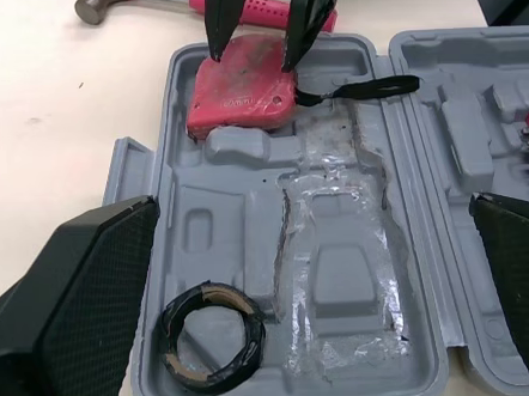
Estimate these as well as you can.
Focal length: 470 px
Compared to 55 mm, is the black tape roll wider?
No
